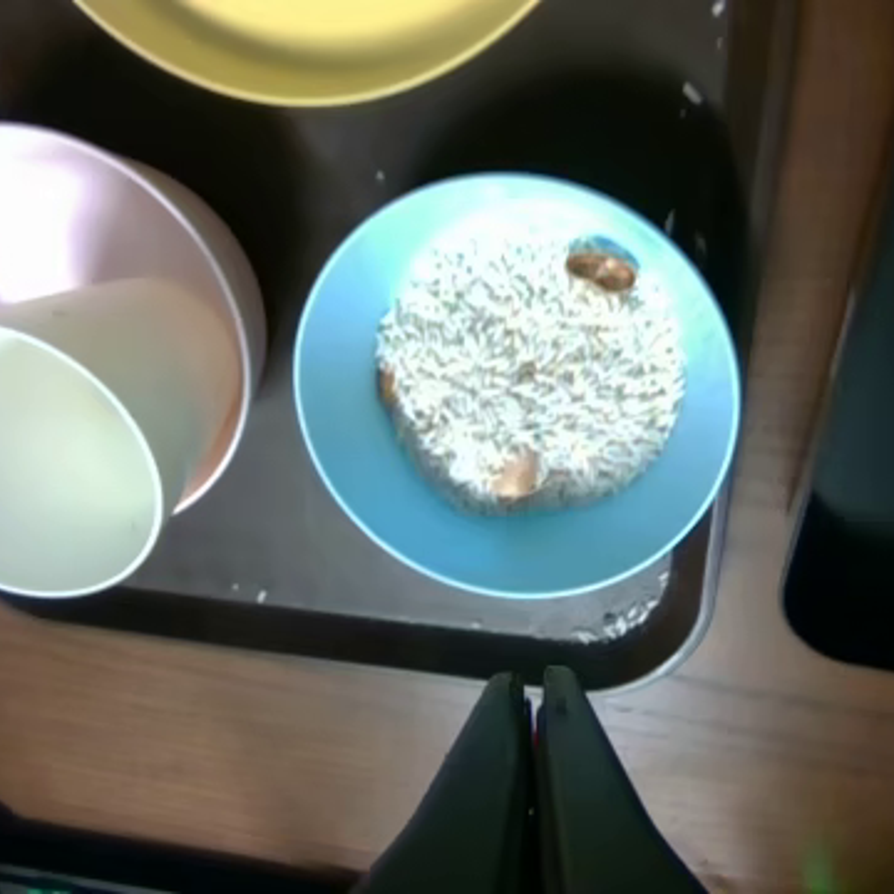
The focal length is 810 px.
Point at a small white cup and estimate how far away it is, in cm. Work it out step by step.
Position in the image: (36, 413)
Opposite edges: (22, 304), (89, 592)
Apparent size = √((89 − 22)² + (592 − 304)²) = 296 px
Actual size ≈ 7.4 cm
Depth = focal length × actual size ÷ apparent size = 810 × 7.4 ÷ 296 = 20.2 cm
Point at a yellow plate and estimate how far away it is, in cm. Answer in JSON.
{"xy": [271, 50], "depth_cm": 22.6}
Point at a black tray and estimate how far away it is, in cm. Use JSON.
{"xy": [569, 108], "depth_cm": 22.6}
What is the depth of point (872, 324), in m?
0.236
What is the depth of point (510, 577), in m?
0.243
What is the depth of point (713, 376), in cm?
21.6
